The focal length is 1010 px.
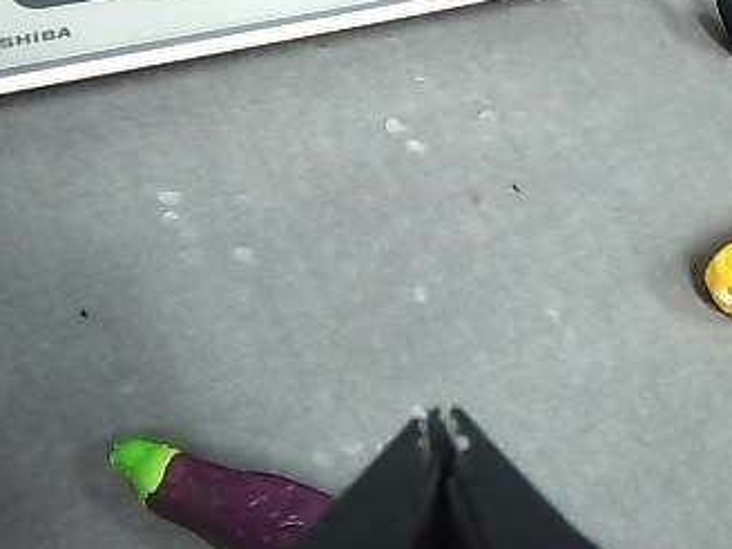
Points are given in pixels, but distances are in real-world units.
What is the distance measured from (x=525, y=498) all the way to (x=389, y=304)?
1.182 feet

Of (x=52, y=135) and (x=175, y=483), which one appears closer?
(x=175, y=483)

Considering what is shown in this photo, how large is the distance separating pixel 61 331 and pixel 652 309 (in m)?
0.27

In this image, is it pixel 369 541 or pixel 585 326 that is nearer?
pixel 369 541

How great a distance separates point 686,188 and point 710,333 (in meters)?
0.09

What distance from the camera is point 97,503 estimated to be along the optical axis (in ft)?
1.30

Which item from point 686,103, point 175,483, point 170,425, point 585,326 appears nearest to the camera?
point 175,483

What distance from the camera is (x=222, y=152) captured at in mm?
487

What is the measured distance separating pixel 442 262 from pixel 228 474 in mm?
154

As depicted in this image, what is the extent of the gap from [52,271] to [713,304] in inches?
12.20

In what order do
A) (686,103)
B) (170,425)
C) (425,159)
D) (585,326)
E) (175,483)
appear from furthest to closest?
(686,103)
(425,159)
(585,326)
(170,425)
(175,483)

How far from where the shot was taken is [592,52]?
570mm

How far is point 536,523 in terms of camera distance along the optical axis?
0.10m

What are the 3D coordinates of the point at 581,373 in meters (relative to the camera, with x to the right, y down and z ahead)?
(0.099, 0.046, 0.462)

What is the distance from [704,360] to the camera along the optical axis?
18.78 inches

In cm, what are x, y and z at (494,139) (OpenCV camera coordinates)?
(6.7, -7.1, 52.4)

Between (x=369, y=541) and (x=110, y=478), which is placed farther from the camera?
(x=110, y=478)

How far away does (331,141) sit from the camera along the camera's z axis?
0.50 metres

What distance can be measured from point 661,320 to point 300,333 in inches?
6.94

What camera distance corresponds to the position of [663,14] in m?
0.60

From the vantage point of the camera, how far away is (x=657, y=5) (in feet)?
1.98

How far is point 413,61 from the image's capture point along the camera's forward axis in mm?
541

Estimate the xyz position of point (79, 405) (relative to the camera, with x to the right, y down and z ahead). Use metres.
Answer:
(-0.113, 0.051, 0.413)
